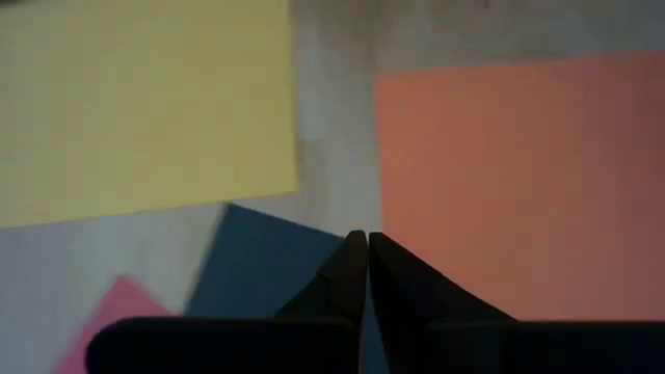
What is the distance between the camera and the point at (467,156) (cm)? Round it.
22 centimeters
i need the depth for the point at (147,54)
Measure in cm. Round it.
29 centimeters
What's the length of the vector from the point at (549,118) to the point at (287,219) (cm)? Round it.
19 centimeters
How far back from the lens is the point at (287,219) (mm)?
231 millimeters
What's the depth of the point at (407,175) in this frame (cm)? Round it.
23 centimeters
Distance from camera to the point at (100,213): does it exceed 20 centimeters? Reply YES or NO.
YES
